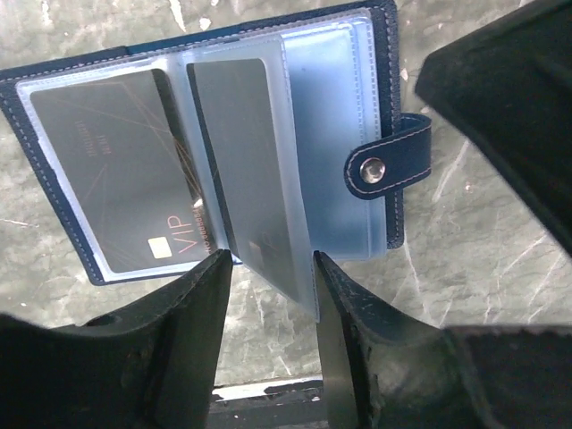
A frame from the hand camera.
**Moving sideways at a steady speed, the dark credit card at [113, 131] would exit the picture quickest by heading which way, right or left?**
Left.

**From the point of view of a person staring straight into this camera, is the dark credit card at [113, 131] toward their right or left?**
Right.

